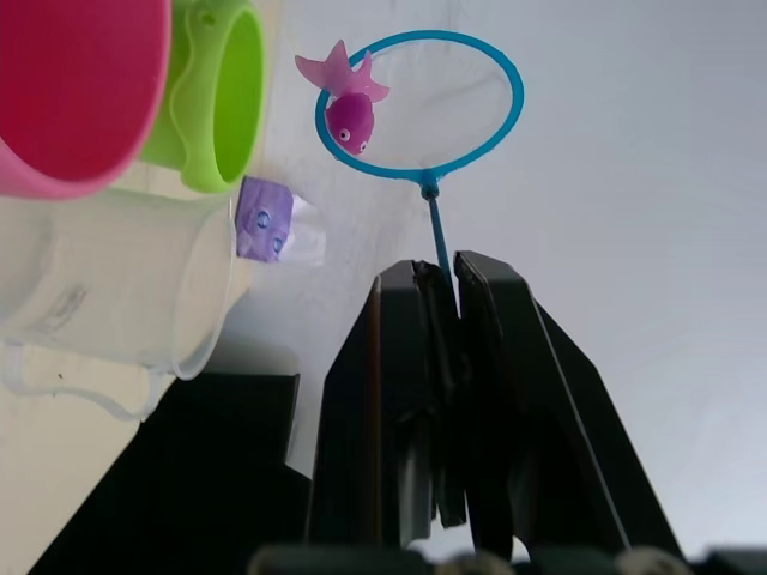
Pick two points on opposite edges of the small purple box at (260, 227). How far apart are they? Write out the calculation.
Actual size ≈ 10.9 cm
Edges: (255, 258), (270, 182)
Apparent size = √((270 - 255)² + (258 - 182)²) = 77 px
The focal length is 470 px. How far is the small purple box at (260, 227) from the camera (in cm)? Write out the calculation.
Depth = focal length × actual size / apparent size = 470 × 10.9 / 77 = 66.5 cm
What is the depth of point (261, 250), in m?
0.663
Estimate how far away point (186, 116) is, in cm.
24.5
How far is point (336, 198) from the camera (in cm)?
73.7
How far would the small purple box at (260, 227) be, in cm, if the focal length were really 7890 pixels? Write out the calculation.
Depth = focal length × actual size / apparent size = 7890 × 10.9 / 77 = 1116.9 cm
